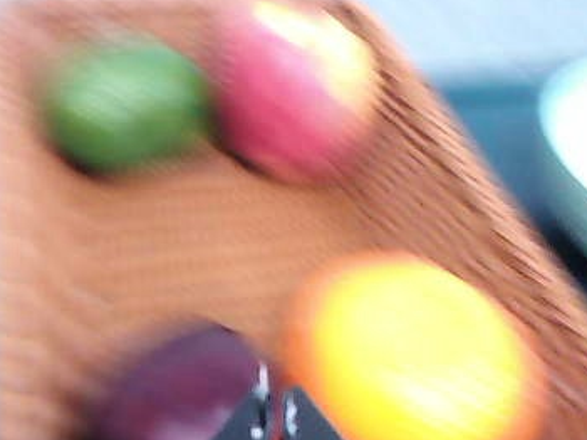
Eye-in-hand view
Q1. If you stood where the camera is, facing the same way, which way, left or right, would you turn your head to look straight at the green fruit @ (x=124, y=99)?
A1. left

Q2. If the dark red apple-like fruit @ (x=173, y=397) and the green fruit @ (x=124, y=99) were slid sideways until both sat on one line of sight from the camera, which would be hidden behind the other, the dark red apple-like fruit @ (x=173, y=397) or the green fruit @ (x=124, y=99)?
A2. the green fruit

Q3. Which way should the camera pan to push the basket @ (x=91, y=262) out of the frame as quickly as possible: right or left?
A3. right

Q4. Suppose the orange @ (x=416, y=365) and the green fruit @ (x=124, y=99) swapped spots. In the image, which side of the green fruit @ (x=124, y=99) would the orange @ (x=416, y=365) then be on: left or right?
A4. left

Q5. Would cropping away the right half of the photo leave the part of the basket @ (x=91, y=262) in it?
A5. yes

